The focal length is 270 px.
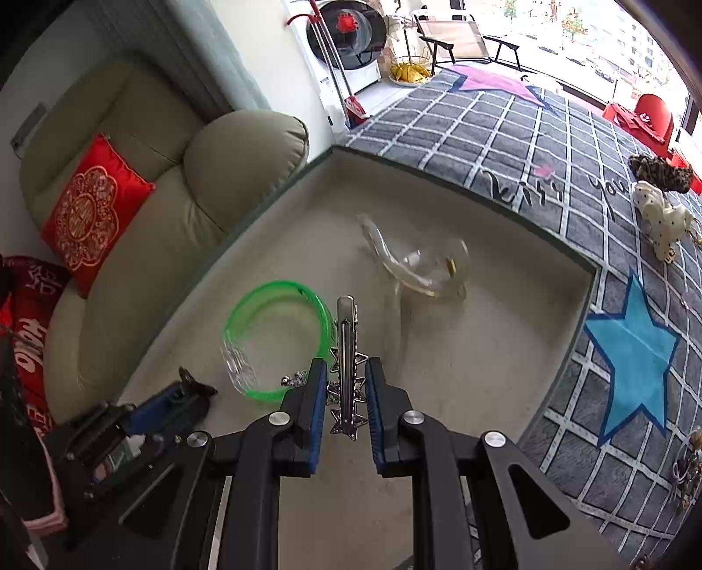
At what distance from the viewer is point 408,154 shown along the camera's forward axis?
0.21 metres

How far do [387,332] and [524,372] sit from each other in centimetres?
8.4

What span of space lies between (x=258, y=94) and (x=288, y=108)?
20.5 centimetres

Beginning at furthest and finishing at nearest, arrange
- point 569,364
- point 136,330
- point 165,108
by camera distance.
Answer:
point 165,108 > point 136,330 > point 569,364

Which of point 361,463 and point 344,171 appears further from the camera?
point 344,171

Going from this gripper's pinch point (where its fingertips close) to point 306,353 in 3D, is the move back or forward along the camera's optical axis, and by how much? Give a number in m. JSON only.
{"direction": "forward", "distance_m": 0.029}

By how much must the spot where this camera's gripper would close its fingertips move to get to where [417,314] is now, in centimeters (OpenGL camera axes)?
(4.1, 2.8, -2.1)

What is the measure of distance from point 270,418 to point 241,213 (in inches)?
16.27

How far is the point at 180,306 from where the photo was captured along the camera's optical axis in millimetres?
170

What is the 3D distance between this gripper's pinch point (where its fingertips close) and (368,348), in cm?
2.6

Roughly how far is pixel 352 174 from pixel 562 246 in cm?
15.7

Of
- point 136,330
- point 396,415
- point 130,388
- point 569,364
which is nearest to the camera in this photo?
point 396,415

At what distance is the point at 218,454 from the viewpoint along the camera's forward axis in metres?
0.06

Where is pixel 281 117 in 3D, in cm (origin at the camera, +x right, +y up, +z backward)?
(-11.8, 34.8, -42.0)

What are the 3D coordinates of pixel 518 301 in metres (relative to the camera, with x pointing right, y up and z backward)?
(0.103, -0.001, -0.136)

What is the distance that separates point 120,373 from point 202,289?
0.49m

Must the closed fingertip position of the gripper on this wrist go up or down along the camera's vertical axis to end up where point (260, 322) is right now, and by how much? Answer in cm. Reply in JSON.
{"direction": "up", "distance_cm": 2.1}

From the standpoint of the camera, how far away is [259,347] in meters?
0.17

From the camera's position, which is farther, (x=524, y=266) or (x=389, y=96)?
(x=389, y=96)

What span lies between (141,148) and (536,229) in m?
0.99

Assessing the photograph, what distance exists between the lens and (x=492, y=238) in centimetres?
14.4

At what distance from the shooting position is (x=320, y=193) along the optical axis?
0.20m

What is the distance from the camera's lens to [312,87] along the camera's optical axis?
2.796ft

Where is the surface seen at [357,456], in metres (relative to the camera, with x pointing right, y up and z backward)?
(0.007, -0.083, -0.127)

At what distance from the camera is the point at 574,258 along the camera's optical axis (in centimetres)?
10.8

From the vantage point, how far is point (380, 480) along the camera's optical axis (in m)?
0.12

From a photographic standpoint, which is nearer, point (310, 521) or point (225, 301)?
point (310, 521)
